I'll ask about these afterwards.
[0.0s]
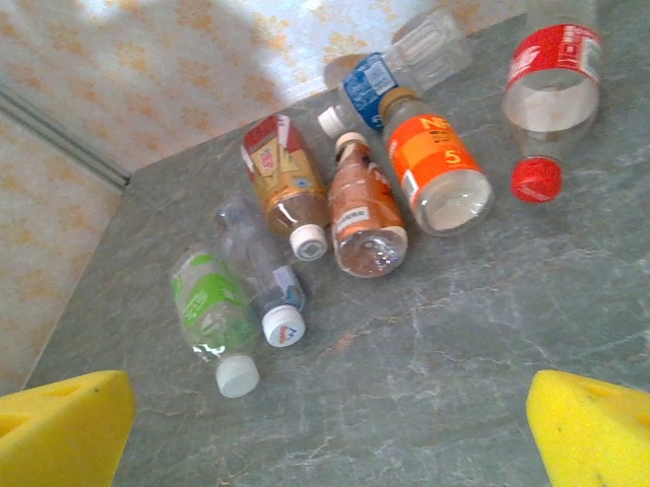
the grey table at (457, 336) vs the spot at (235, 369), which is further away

The spot at (235, 369) is further away.

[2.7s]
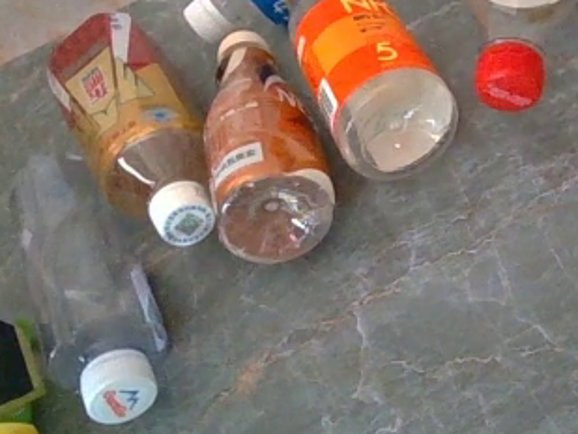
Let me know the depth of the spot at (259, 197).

The spot at (259, 197) sits about 13.1 in away.

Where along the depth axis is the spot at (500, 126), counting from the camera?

Around 13.4 in.

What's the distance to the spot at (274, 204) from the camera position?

About 13.2 in.

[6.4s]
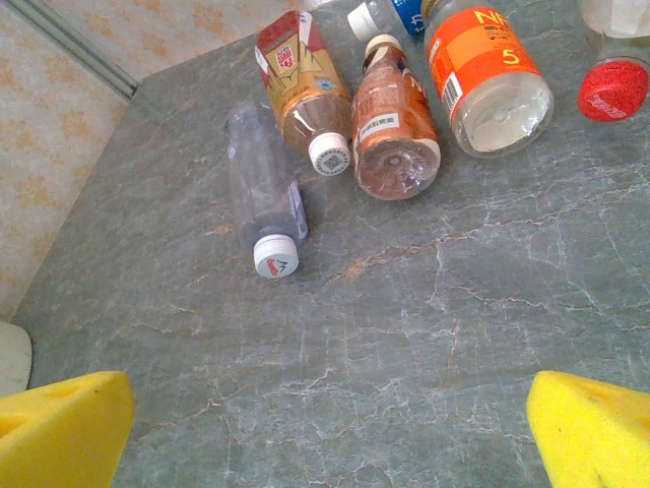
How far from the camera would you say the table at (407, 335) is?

Looks like 9.7 in.

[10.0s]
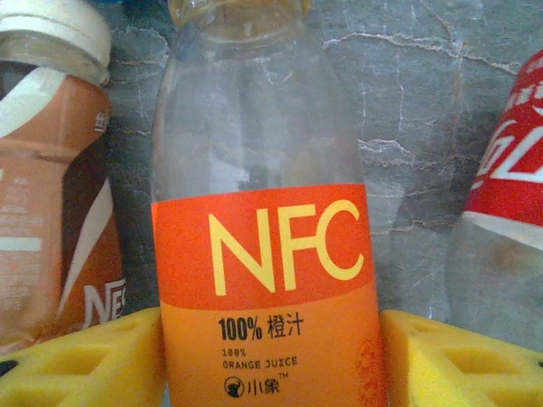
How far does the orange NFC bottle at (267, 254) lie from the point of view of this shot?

2.6 in from the camera.

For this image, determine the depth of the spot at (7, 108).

The spot at (7, 108) sits about 3.6 in away.

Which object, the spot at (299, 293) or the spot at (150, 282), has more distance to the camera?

the spot at (150, 282)

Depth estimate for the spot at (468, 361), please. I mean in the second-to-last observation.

8.7 in, roughly.

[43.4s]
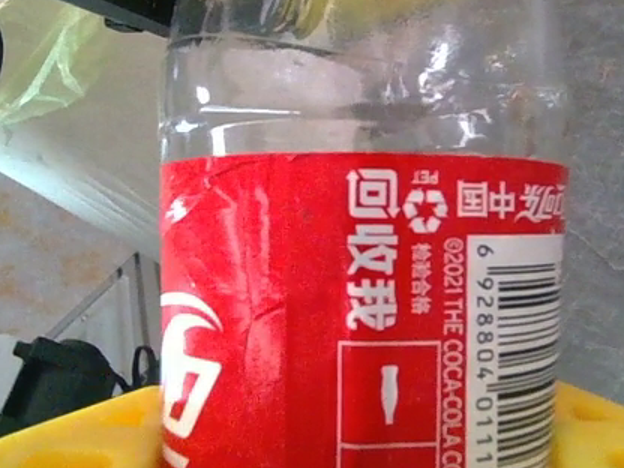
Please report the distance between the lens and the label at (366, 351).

2.5 in.

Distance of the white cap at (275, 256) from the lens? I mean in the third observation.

11.1 in.

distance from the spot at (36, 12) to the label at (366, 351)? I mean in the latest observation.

Estimated: 13.2 in.

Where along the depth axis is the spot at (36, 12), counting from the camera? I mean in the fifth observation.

Looks like 12.9 in.

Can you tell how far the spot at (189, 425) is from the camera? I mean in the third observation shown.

Maybe 12.0 in.

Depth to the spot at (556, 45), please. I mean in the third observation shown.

Around 11.1 in.

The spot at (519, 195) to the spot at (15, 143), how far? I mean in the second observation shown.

They're about 16.8 in apart.

